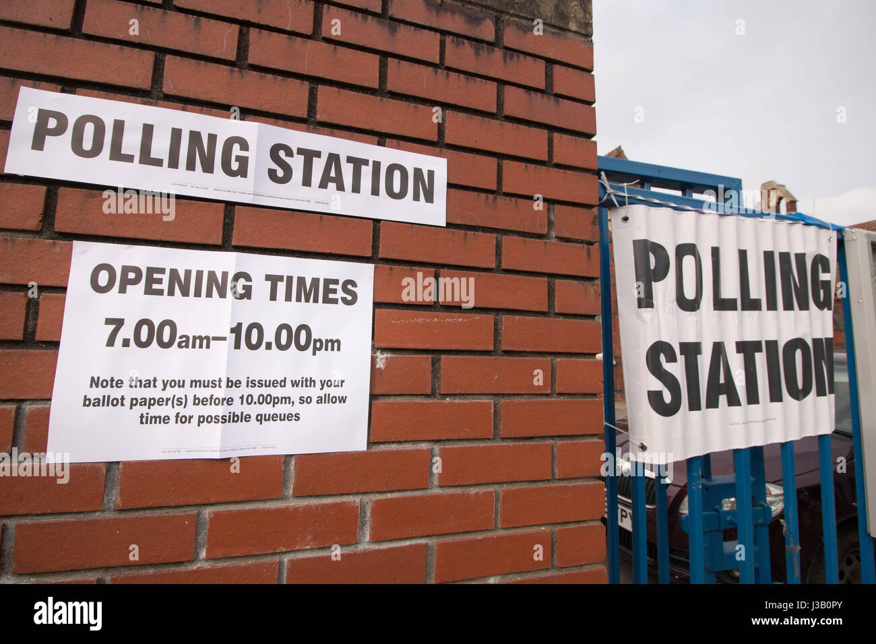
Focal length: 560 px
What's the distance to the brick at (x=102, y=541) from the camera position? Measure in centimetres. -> Approximately 63.9 centimetres.
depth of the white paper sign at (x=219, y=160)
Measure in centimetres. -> Roughly 70.6 centimetres from the viewpoint.
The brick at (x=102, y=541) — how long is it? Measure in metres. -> It comes to about 0.206 metres.
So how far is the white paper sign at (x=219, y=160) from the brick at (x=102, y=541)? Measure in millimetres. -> It comes to 476 millimetres.
